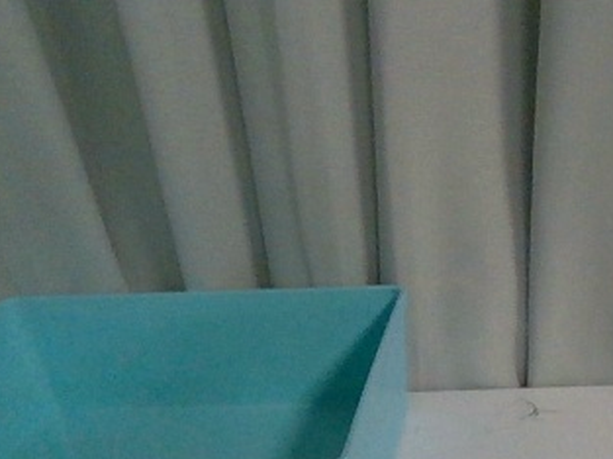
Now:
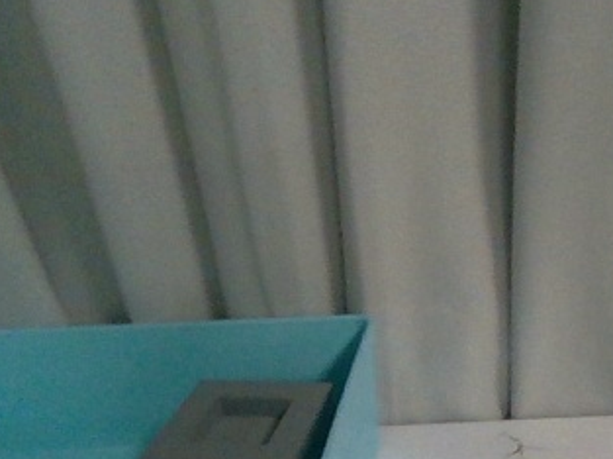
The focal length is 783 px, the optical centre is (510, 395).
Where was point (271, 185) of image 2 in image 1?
[317, 165]
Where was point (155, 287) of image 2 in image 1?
[210, 257]
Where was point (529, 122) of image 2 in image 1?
[548, 111]
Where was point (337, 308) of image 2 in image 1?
[372, 282]
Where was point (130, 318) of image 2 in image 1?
[186, 288]
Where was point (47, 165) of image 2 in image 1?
[119, 147]
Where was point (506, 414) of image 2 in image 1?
[523, 383]
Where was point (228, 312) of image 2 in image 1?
[275, 284]
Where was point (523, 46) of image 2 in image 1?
[544, 42]
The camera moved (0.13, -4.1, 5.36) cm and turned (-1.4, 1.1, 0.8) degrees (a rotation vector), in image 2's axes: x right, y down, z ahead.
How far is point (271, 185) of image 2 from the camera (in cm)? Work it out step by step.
Same point in image 1: (317, 165)
Lens distortion: small
Without the rotation = (317, 165) rotated by (1.4, -1.1, -0.8) degrees = (296, 146)
Shift in y = 146 − 185 = -39 px
Pixels from centre = 146 − 395 = -249 px
Depth = (focal length × move down − pixels from centre × move ahead) ÷ shift = (783 × (-4.1) − (-249) × 5.36) ÷ (-39) = (-3210.3 − (-1334.64)) ÷ (-39) = -1875.66 ÷ (-39) = 48.1 cm
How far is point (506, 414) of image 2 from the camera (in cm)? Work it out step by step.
Same point in image 1: (523, 383)
Lens distortion: small
Without the rotation = (523, 383) rotated by (1.4, -1.1, -0.8) degrees = (508, 364)
Shift in y = 364 − 414 = -50 px
Pixels from centre = 364 − 395 = -31 px
Depth = (focal length × move down − pixels from centre × move ahead) ÷ shift = (783 × (-4.1) − (-31) × 5.36) ÷ (-50) = (-3210.3 − (-166.16)) ÷ (-50) = -3044.14 ÷ (-50) = 60.9 cm
